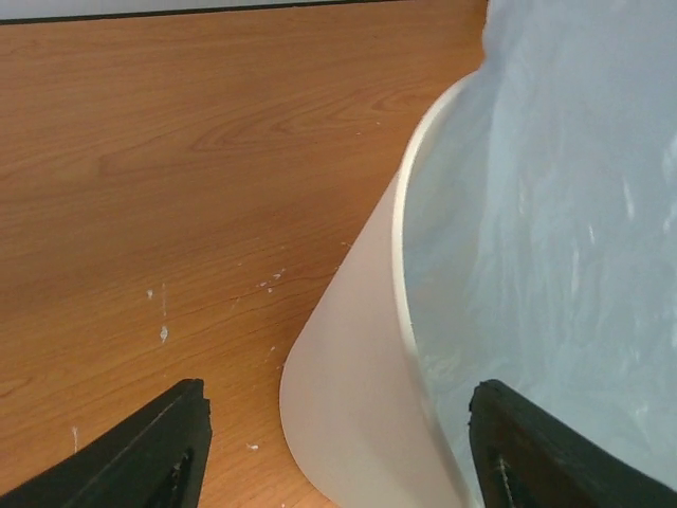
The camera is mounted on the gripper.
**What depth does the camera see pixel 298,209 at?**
Roughly 445 millimetres.

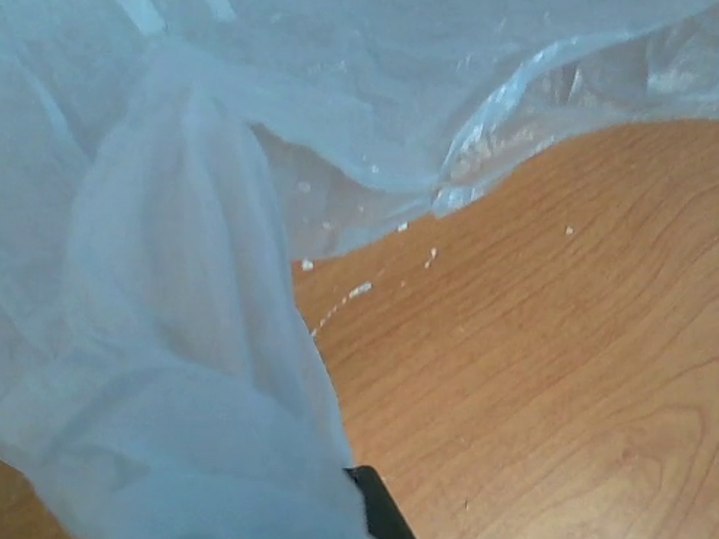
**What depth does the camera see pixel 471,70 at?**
Roughly 258 millimetres.

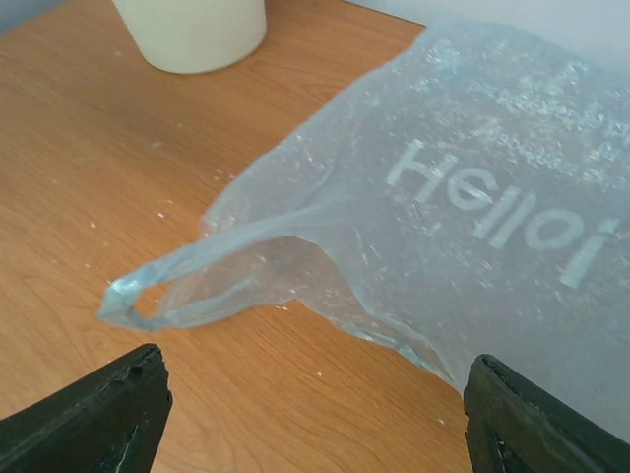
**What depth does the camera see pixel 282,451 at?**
Roughly 279 millimetres.

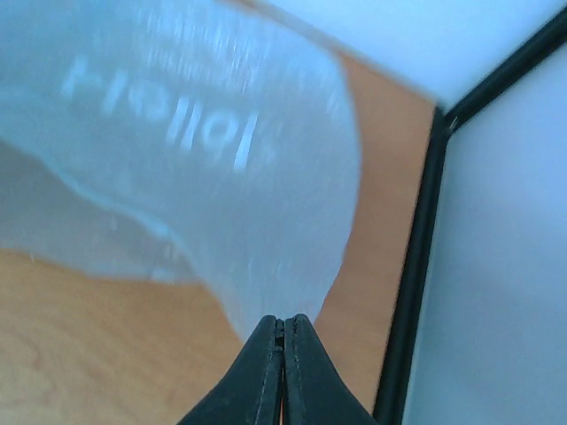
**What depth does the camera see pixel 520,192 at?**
Roughly 397 millimetres.

